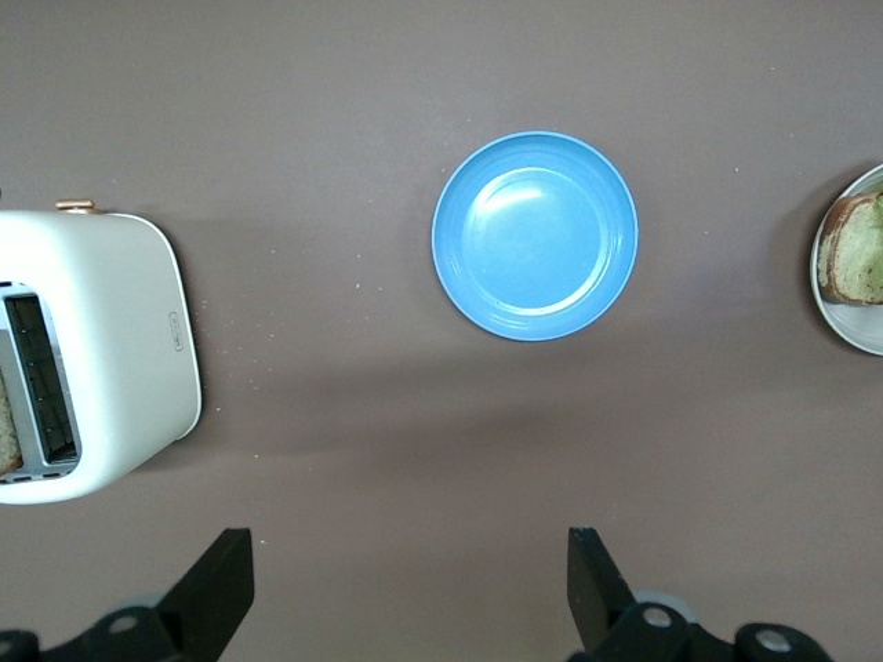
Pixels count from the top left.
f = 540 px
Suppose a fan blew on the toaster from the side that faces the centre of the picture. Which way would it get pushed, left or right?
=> Left
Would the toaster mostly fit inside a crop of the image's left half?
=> Yes
